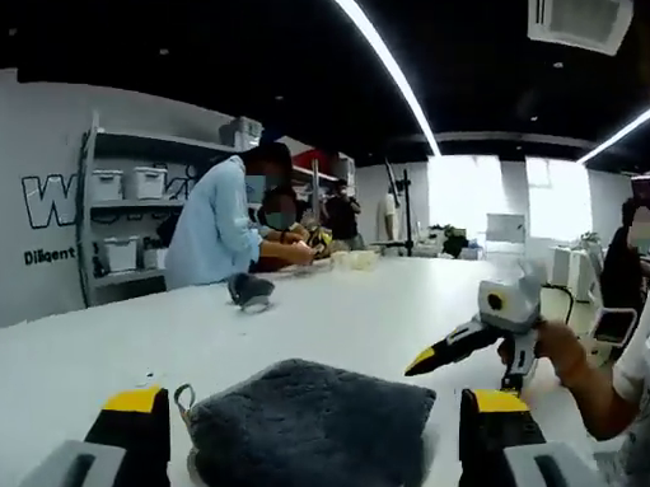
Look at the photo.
Input: Please determine how far apart the spot at pixel column 489, row 239 and the spot at pixel column 331, row 404 are. [inches]
Output: ~227.9 inches
Input: What's the front-to-back distance from the spot at pixel column 108, row 176 to the spot at pixel column 489, row 239, relative to the camera? [inches]
Output: ~133.0 inches
Input: What's the straight distance from the spot at pixel column 108, row 176 over to the spot at pixel column 510, row 410? [inches]
Output: ~89.4 inches
Input: How far is the spot at pixel column 103, row 324 beyond the spot at pixel column 331, row 404 as seen from the camera? [inches]
Output: ~11.7 inches
Input: Which lies at the greater depth: the spot at pixel column 510, row 410 or the spot at pixel column 117, row 336?
Output: the spot at pixel column 117, row 336
